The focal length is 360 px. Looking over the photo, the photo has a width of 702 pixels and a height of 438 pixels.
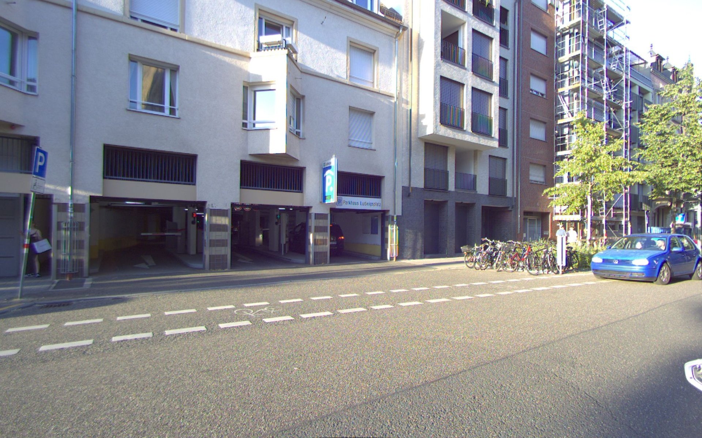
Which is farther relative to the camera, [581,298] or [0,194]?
[0,194]

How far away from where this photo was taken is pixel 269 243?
1871 centimetres

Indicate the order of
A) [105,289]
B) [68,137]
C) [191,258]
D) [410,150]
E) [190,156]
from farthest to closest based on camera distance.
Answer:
[410,150], [191,258], [190,156], [68,137], [105,289]

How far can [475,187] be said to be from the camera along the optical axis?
20107mm

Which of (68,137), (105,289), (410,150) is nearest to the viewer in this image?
(105,289)

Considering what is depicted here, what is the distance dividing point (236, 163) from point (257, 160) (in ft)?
9.25

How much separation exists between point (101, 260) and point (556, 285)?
1548 cm

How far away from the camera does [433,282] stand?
33.3ft

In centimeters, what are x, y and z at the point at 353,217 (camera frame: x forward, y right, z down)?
(1938, 1, -22)

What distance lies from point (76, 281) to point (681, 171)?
2787cm

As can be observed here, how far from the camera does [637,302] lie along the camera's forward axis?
7162 millimetres

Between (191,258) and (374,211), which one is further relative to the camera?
(374,211)

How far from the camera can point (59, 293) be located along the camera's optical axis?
26.6 ft

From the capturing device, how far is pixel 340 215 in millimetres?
20464

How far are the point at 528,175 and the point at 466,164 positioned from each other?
5542mm

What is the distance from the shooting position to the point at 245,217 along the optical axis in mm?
22141

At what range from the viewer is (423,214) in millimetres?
18782

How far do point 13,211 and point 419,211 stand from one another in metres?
15.0

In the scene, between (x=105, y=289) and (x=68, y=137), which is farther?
(x=68, y=137)

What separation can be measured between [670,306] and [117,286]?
12.0 meters

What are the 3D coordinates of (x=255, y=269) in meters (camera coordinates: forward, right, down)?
(12.12, -3.31, 1.55)

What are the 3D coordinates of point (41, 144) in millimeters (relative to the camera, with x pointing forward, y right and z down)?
(9795, -8482, -2014)

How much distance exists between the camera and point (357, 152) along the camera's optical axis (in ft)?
51.3
